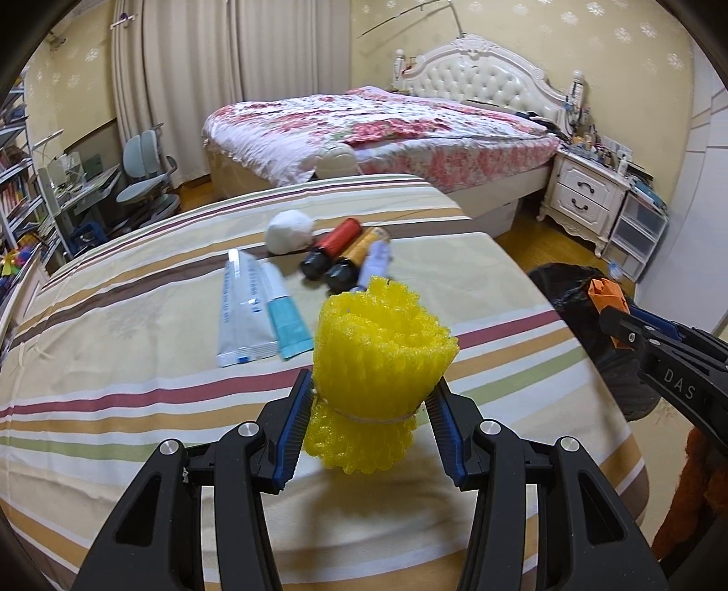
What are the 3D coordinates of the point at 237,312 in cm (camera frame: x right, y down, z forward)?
(-8.7, 1.1, 17.9)

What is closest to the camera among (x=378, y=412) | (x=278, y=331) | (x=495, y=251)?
(x=378, y=412)

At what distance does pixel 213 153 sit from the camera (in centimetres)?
151.7

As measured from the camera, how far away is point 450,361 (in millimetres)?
94

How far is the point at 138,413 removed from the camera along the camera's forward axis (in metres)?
0.132

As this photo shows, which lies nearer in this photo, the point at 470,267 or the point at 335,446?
the point at 335,446

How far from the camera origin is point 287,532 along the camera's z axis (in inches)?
3.68

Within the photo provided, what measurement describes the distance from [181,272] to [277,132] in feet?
2.279

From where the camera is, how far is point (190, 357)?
0.553ft

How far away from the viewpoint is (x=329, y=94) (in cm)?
249.8

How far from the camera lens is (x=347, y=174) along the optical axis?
1.796 ft

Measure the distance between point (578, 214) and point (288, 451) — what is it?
194.9 cm

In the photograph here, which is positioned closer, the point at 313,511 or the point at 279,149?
the point at 313,511

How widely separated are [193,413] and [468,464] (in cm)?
15.6

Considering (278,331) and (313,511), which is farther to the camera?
(278,331)

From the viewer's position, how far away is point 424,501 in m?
0.106

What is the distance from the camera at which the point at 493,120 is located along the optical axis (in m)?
1.174

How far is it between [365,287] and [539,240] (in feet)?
5.435

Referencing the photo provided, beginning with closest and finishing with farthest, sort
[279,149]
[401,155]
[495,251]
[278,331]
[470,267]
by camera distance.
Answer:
[278,331], [470,267], [495,251], [279,149], [401,155]

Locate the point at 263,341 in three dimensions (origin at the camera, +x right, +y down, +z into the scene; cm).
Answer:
(-6.6, 3.0, 17.5)

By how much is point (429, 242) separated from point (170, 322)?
248 mm

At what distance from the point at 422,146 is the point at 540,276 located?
1.770 feet

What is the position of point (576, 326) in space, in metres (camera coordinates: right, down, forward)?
(0.342, 0.046, 0.355)
